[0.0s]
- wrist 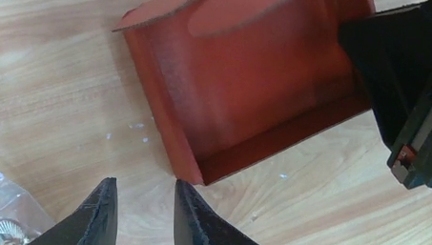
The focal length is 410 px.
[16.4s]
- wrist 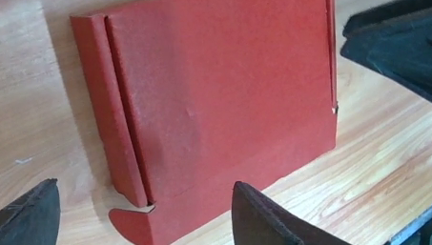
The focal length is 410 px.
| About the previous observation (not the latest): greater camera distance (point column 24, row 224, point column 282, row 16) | point column 282, row 16 |
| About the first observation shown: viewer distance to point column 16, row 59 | 17.0cm |
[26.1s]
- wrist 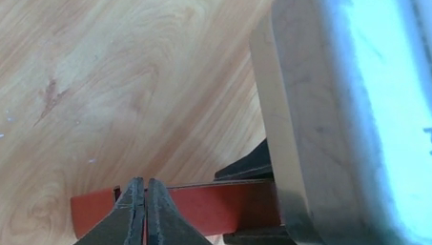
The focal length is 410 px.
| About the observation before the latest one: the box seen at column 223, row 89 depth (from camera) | 18.2cm |
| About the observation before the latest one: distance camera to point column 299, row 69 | 21.2cm |
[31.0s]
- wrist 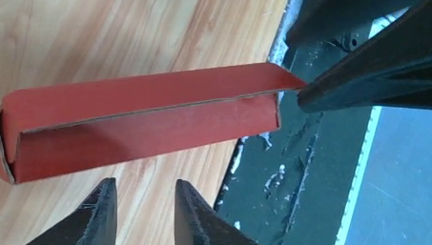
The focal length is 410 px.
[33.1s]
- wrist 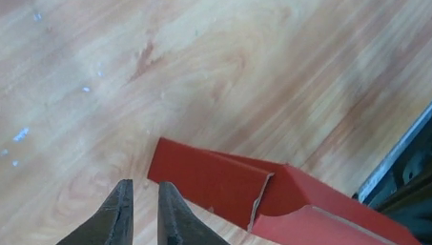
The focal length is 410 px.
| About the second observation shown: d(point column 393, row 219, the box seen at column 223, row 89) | 26.5cm |
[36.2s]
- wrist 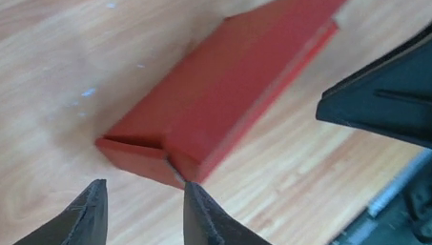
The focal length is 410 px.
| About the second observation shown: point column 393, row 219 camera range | 37.9cm |
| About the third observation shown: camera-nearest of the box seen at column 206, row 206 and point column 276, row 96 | point column 276, row 96 |
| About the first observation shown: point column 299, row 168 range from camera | 23.8cm |
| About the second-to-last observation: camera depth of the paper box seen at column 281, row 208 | 16.8cm |
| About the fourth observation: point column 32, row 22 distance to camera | 21.1cm |
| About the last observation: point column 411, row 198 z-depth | 42.6cm |
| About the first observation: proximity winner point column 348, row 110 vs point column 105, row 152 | point column 105, row 152 |
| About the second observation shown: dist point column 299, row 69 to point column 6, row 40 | 13.6cm |
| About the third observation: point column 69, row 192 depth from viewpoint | 22.9cm |
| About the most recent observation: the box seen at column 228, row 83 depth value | 19.6cm |
